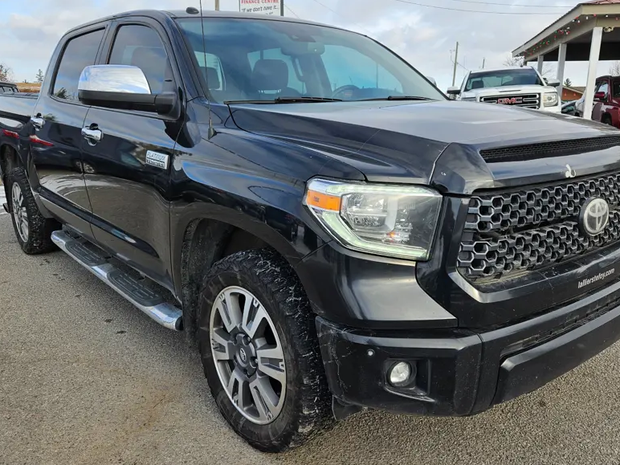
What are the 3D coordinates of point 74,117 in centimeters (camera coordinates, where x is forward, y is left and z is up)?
(369, 153, 74)

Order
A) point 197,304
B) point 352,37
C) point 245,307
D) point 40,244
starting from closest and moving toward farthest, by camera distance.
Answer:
point 245,307 < point 197,304 < point 352,37 < point 40,244

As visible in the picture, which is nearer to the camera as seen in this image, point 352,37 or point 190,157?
point 190,157

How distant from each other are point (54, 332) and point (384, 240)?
261 centimetres

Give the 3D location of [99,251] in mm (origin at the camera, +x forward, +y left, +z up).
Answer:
(3988, 1470, -134)

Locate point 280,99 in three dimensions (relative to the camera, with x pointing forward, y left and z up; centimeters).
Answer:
(278, 14, 65)

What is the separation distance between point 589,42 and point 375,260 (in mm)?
22289

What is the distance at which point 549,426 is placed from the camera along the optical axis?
2.52 m

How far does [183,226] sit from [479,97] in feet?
32.3

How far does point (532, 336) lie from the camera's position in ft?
6.37

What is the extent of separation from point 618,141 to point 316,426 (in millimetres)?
1791

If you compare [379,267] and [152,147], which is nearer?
[379,267]

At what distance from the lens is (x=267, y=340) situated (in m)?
2.25

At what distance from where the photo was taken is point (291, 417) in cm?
212

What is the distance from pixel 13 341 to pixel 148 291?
3.29ft

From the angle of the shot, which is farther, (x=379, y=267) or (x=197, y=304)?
(x=197, y=304)

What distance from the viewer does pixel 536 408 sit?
2.66 metres

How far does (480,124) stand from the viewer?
7.36ft

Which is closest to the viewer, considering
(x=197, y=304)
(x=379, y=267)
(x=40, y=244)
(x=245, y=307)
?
(x=379, y=267)

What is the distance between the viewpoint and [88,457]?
234 centimetres

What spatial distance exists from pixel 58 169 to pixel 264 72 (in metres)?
1.89

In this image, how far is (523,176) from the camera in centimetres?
195

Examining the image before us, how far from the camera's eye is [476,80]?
13415 mm
